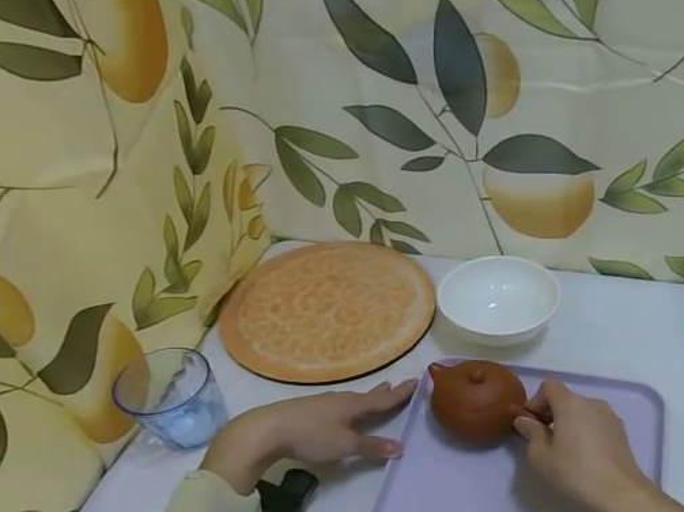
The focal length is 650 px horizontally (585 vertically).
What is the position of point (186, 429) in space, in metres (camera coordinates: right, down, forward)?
(-0.128, 0.163, 0.576)

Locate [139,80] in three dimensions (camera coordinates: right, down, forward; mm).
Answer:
(-134, -133, 519)

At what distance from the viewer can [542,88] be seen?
1.730 feet

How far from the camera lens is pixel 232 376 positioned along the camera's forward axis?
2.052 feet

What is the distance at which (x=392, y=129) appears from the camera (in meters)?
0.62

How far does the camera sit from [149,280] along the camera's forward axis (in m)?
0.57

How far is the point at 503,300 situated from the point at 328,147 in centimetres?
23.4

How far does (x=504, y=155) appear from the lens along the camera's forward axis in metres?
0.59

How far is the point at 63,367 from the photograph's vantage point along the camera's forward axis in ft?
1.67

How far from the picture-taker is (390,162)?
2.126 feet

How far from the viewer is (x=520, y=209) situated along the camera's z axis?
0.61 m

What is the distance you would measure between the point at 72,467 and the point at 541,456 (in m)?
0.35

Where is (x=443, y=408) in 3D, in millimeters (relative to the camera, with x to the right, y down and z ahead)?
(80, 137, 514)

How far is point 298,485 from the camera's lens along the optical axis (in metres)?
0.48
